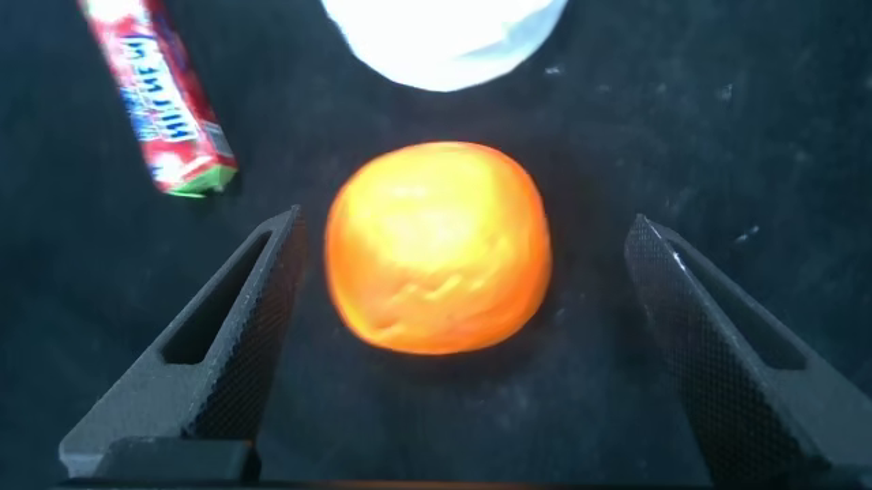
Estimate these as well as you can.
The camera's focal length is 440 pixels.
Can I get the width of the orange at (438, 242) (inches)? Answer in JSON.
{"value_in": 2.6}
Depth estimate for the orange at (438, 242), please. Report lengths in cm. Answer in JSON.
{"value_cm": 12.0}
